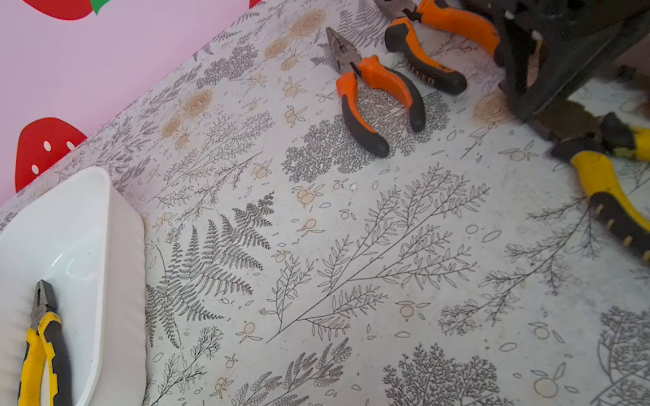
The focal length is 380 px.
Question: Relative to the floral worktop @ 423,317, how far back does the yellow-and-black pliers @ 33,382 sit? Report lengths in cm. Number only.
Answer: 4.9

Question: Give me the range from the camera to the yellow-handled pliers @ 593,173. Report lengths in cm. Number only.
Answer: 23.3

Question: Which one is closer up, the spot at pixel 608,11 or the white plastic storage box @ 123,329?
Answer: spot at pixel 608,11

Question: What's the range from the camera to the spot at pixel 379,178? Report lengths in cm. Number only.
Answer: 28.6

Question: I'd like the distance from the camera to the spot at pixel 91,384. Report lengths in cm. Number only.
Answer: 19.3

Question: Need to know how much deeper the spot at pixel 4,159 is than the spot at pixel 201,166. Report lengths in cm. Number only.
Answer: 12.2

Question: How far back from the lens is the spot at pixel 107,139? Report lengths in cm. Number only.
Answer: 47.9

Question: i need the depth for the spot at pixel 320,400
Report lengths in cm. Number only.
Answer: 21.3

